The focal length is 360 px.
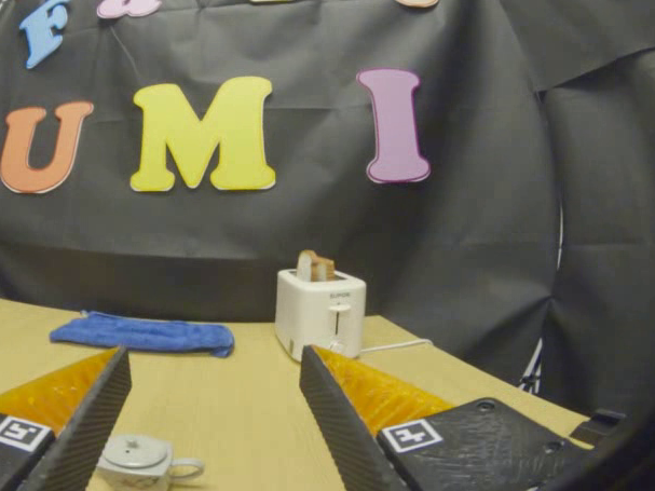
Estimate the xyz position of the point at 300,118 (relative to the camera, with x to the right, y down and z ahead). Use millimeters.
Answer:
(-51, -331, 742)

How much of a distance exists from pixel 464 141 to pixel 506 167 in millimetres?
134

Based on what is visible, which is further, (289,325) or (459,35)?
(459,35)

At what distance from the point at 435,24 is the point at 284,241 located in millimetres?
783

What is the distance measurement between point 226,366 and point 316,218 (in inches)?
15.83

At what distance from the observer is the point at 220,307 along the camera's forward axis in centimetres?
76.3

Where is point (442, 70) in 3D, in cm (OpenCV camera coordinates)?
(33.3, -47.3, 74.2)

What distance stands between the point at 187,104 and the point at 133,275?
500 millimetres

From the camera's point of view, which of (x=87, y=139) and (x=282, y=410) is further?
(x=87, y=139)

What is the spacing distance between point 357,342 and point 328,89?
63.0cm

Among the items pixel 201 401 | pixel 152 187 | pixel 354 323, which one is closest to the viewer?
pixel 201 401

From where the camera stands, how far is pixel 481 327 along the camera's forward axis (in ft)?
2.584

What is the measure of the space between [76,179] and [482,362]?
1.176 meters

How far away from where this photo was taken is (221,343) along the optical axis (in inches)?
23.47

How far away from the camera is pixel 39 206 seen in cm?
65.0

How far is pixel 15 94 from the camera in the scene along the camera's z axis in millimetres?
620

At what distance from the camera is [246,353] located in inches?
24.16

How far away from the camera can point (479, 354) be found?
0.789 meters

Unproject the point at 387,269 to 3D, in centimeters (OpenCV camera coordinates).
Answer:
(14.6, 6.6, 81.2)

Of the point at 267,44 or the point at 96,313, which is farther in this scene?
the point at 267,44

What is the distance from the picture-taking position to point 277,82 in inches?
29.12

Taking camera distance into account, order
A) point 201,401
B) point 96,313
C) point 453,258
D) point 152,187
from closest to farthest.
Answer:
point 201,401 < point 96,313 < point 152,187 < point 453,258

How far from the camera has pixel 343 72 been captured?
745 mm
